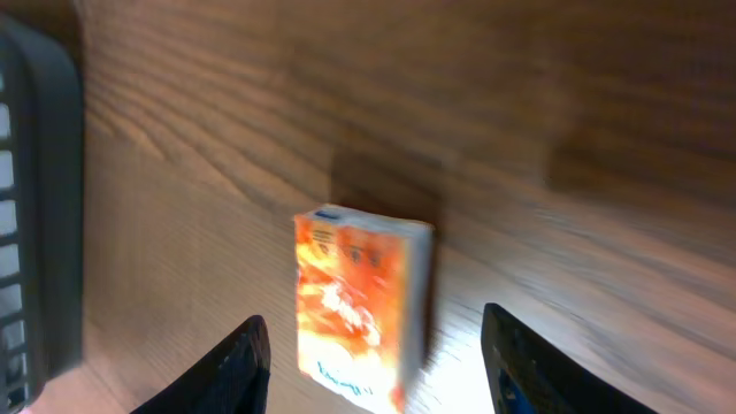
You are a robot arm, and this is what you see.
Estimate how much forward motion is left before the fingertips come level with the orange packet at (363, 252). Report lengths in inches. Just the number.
1.6

